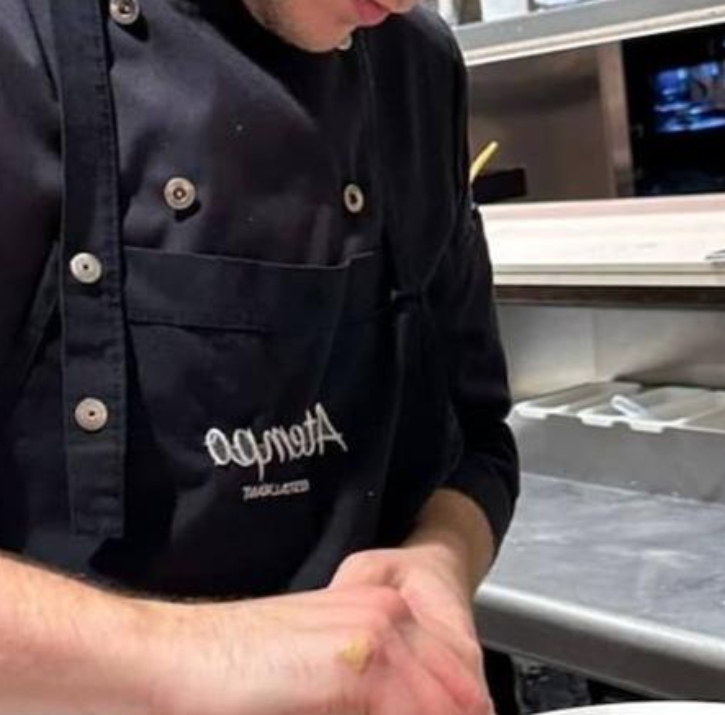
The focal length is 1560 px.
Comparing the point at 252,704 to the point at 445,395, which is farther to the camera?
the point at 445,395

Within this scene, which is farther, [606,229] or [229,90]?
[606,229]

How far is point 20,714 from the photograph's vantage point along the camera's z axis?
0.66m

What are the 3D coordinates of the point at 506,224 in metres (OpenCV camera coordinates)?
(0.22, -0.20, 2.35)

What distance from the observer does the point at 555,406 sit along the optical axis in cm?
190

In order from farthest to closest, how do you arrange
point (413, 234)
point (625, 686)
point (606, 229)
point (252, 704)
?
point (606, 229), point (625, 686), point (413, 234), point (252, 704)

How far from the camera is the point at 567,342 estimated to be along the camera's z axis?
2090 millimetres

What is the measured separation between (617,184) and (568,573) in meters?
1.43

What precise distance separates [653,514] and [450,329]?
692mm

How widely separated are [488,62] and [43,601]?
7.37 ft

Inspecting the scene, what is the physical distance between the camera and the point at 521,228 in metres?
2.28

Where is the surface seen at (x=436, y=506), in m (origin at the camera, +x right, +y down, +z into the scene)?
(0.05, 0.10, 1.02)

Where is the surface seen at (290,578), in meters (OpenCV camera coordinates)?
(-0.04, 0.13, 0.91)

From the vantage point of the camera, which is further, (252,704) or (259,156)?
(259,156)

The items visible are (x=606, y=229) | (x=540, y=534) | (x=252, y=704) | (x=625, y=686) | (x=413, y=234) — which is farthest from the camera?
(x=606, y=229)

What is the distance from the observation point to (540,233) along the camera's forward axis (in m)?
2.17

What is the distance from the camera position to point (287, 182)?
901 mm

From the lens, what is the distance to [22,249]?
31.7 inches

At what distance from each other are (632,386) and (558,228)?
0.29 metres

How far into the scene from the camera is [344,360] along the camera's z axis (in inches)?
37.0

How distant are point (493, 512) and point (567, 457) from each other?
32.2 inches

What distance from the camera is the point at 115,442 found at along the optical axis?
2.68 ft

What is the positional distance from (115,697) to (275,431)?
0.25 m
